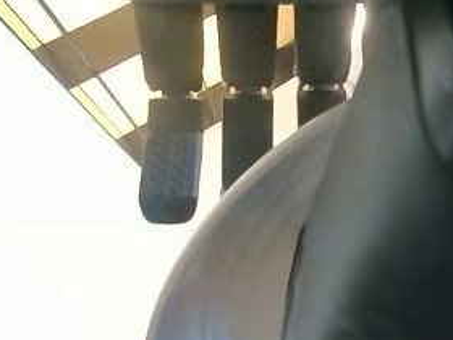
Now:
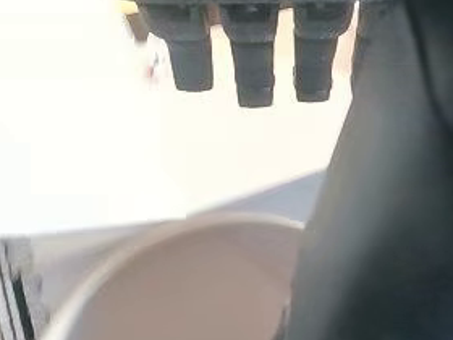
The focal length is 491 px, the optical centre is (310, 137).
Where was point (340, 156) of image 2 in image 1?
moved
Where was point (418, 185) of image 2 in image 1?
on the gripper
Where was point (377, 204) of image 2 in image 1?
on the gripper
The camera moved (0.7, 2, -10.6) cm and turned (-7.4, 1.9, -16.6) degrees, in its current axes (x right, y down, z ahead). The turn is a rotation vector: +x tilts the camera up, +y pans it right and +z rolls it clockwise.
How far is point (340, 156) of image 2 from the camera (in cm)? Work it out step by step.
Same point in image 1: it moved, so can't triangulate
Depth ≈ 7.5 cm
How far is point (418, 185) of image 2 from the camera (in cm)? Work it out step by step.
Same point in image 1: it moves with the camera, so can't triangulate
Depth ≈ 6.2 cm
